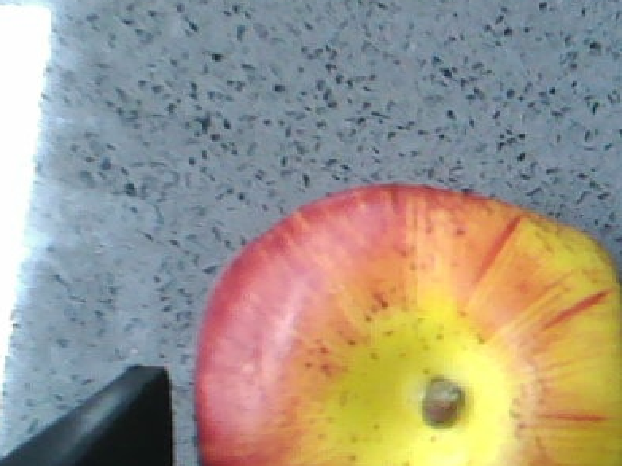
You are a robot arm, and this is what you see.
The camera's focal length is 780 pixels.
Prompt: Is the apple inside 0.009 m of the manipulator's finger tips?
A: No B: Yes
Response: A

